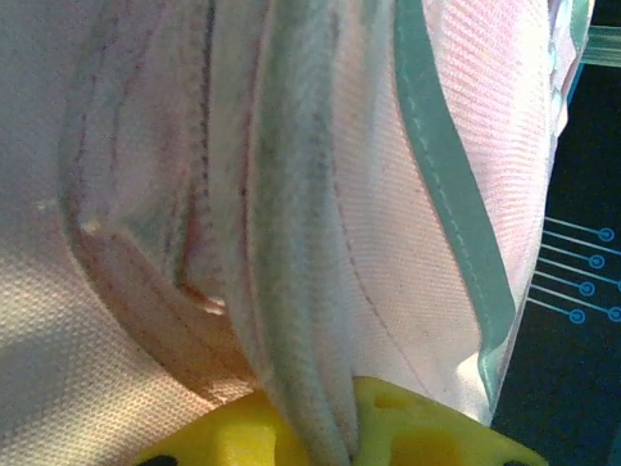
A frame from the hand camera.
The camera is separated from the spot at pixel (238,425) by 2.8 in.
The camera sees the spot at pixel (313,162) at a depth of 2.4 in.
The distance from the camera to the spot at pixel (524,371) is 24.1 in.
